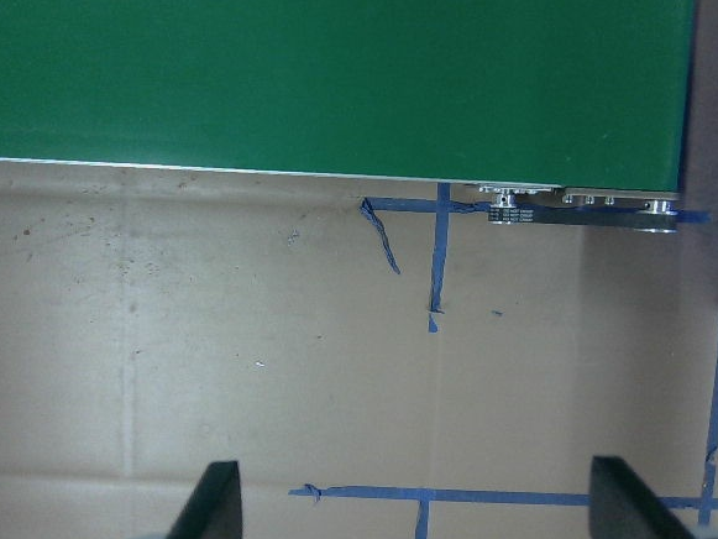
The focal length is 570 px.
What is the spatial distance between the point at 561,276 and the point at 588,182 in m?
0.102

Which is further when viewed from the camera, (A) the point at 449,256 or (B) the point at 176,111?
(A) the point at 449,256

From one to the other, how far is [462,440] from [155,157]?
12.72 inches

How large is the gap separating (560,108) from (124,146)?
0.291 meters

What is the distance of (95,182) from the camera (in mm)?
456

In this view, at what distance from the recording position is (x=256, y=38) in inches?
14.81

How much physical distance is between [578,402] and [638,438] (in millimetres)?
60

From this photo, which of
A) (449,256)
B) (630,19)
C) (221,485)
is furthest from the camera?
(449,256)

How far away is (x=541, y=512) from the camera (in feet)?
1.582

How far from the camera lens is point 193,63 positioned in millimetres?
378

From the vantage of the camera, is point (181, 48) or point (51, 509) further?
point (51, 509)

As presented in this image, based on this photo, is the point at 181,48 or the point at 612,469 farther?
the point at 181,48

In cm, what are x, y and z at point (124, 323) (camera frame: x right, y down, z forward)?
(-19.0, 4.3, 46.9)

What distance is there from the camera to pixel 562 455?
18.77 inches

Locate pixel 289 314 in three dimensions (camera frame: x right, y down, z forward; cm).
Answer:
(-5.6, 3.7, 46.7)

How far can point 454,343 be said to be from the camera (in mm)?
468

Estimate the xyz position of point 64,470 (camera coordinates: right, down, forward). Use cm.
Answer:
(-24.4, 16.7, 48.2)

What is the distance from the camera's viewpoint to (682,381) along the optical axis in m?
0.469

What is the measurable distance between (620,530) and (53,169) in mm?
464

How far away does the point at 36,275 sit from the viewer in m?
0.465

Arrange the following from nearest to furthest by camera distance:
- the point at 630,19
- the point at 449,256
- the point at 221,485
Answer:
the point at 221,485 → the point at 630,19 → the point at 449,256

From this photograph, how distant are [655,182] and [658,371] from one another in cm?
17.3

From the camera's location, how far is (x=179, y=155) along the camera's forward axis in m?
0.383
